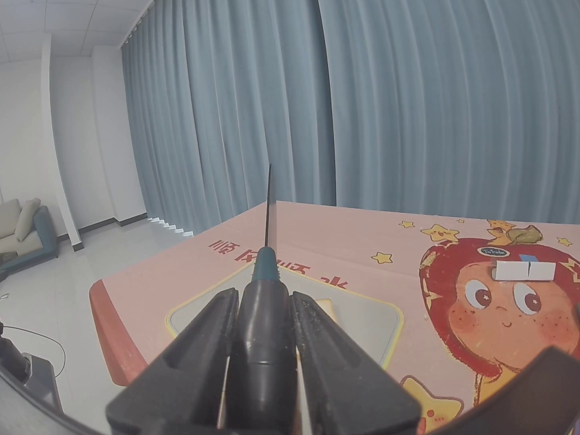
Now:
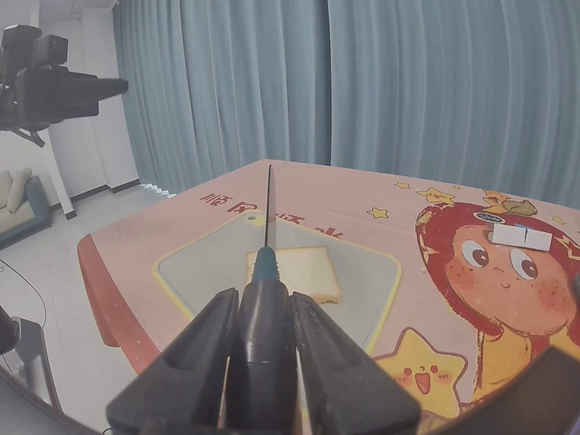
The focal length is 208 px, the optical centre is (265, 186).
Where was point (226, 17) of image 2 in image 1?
[230, 58]
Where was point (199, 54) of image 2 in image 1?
[205, 94]
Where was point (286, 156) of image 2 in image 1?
[292, 193]
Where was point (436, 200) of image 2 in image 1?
[440, 238]
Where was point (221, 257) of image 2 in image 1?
hidden
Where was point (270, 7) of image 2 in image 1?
[271, 48]
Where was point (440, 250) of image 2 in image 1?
[443, 294]
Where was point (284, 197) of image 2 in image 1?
[290, 244]
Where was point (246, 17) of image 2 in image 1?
[248, 58]
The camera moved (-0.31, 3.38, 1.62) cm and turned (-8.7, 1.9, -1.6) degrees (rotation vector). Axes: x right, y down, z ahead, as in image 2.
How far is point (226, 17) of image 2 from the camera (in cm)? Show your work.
Same point in image 1: (230, 58)
Lens distortion: too large to triangulate
Estimated depth ≈ 112.5 cm
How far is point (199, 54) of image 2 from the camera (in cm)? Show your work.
Same point in image 1: (205, 94)
Lens distortion: too large to triangulate
Estimated depth ≈ 140.0 cm
